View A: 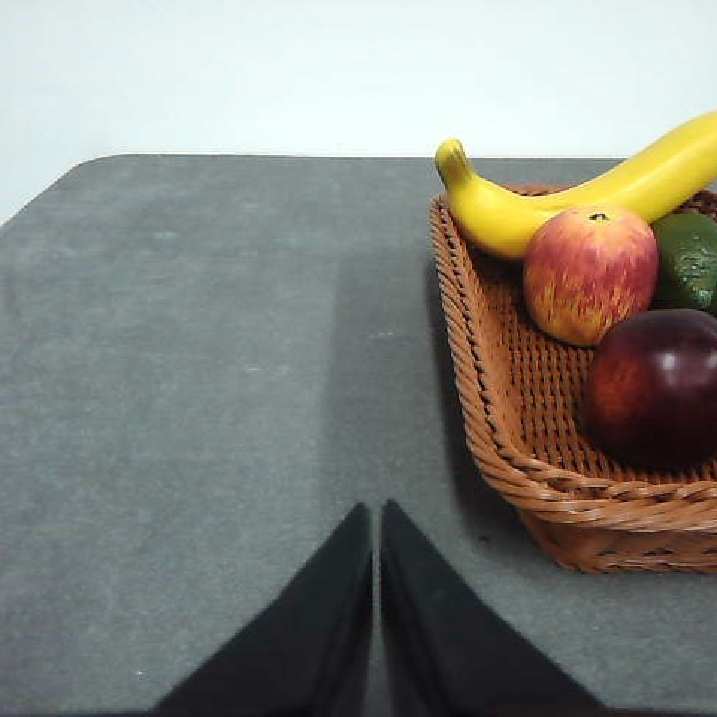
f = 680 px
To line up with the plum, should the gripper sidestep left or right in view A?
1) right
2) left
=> 1) right
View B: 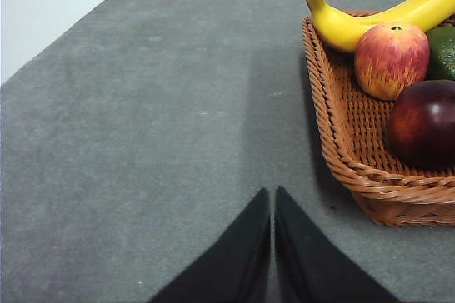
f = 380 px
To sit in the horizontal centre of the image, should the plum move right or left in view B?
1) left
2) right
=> 1) left
